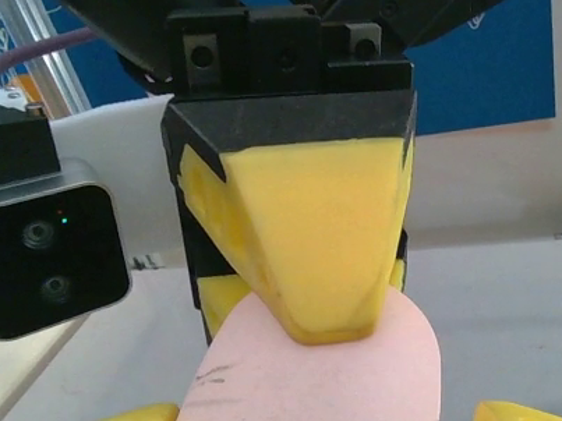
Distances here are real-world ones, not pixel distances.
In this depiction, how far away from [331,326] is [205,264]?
76mm

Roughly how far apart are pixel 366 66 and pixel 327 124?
0.042 metres

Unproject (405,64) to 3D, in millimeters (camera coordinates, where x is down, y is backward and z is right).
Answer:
(-40, -148, 34)

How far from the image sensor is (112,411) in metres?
0.604

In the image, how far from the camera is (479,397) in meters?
0.475

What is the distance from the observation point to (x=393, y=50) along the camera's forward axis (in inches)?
7.94

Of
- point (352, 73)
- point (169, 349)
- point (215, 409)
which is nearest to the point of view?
point (215, 409)

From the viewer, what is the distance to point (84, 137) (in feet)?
0.536

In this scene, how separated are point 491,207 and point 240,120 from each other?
675 millimetres

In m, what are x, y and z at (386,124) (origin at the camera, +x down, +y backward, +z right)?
(-0.018, -0.112, 0.022)

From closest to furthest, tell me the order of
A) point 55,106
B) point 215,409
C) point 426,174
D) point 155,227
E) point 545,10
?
point 215,409
point 155,227
point 545,10
point 426,174
point 55,106

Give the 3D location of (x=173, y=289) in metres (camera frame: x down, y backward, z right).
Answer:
(0.113, -0.794, -0.152)

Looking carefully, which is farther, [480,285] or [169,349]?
[169,349]

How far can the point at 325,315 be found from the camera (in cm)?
9.0

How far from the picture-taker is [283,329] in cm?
9.4

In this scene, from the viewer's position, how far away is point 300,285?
3.61 inches

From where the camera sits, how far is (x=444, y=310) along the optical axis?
589mm

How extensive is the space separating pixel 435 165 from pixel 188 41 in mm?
613

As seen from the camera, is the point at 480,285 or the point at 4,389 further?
the point at 4,389

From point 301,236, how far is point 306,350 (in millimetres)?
19

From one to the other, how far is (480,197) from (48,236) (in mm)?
661

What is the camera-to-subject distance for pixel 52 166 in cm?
15.5

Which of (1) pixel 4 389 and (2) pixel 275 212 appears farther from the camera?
(1) pixel 4 389
